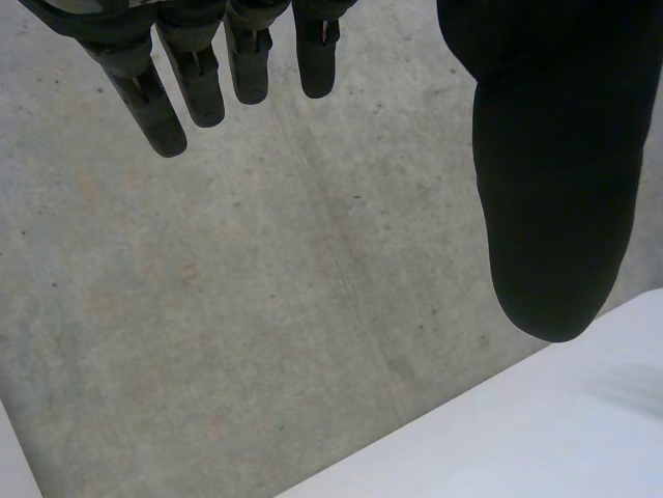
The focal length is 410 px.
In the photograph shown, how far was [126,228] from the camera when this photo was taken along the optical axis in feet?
2.172

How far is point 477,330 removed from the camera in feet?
2.630

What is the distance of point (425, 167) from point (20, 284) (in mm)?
719

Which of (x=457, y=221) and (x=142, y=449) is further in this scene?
(x=457, y=221)

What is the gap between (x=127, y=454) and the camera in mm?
644

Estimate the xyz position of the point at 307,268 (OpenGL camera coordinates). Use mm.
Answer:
(-45, -28, -729)

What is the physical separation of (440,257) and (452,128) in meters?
0.262

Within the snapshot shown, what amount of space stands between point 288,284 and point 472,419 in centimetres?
39.3

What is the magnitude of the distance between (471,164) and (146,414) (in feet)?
2.456

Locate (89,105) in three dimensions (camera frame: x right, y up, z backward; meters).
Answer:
(-0.397, 0.240, -0.659)

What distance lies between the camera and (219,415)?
0.679 metres

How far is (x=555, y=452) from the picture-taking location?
1.839 feet

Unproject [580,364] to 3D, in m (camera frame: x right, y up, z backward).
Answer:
(0.455, -0.206, -0.740)

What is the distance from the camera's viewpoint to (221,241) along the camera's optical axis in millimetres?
696

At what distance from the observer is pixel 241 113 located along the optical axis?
0.717 meters

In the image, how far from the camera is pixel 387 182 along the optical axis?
2.541ft

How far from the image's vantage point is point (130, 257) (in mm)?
661

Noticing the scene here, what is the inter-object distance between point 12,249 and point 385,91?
0.690m

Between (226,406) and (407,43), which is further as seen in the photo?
(407,43)

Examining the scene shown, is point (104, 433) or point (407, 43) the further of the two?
point (407, 43)

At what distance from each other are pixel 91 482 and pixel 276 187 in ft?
1.833
